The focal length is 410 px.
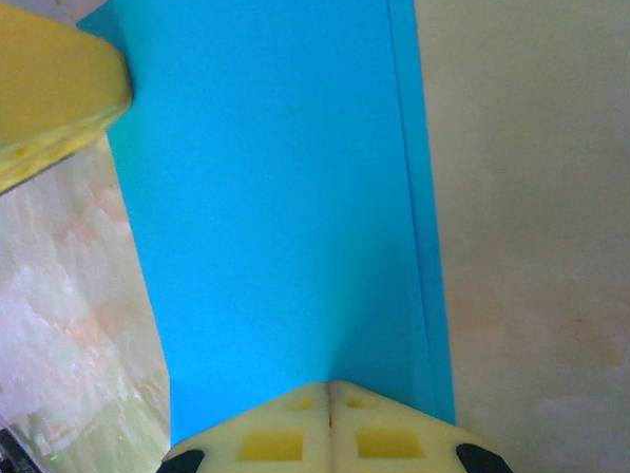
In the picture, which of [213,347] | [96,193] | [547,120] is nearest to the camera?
[547,120]

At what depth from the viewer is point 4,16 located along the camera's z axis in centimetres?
8.5

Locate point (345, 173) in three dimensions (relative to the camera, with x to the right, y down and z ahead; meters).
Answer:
(0.006, -0.011, 0.075)

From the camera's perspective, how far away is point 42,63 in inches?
3.57

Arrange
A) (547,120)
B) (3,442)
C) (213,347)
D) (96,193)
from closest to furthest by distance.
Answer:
(547,120)
(213,347)
(96,193)
(3,442)

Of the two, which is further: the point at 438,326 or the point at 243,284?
the point at 243,284

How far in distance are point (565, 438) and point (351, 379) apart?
1.60 inches

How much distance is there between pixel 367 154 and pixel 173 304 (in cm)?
8.6

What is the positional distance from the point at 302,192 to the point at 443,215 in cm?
2.9

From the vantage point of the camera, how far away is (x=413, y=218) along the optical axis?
2.72 inches

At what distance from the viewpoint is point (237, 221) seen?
98 millimetres

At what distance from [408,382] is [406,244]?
0.093 feet

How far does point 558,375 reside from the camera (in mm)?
61

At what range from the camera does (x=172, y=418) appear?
15.5cm

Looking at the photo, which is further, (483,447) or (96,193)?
(96,193)

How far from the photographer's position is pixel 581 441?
0.202 feet

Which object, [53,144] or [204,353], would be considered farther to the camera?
[204,353]

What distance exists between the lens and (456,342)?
0.232 feet

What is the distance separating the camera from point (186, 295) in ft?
0.401

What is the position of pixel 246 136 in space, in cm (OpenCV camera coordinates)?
(-1.5, -2.1, 8.8)

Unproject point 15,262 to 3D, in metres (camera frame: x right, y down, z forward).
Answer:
(-0.167, 0.014, 0.230)

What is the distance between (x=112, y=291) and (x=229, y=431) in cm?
10.9

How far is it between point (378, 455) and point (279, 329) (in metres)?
0.038
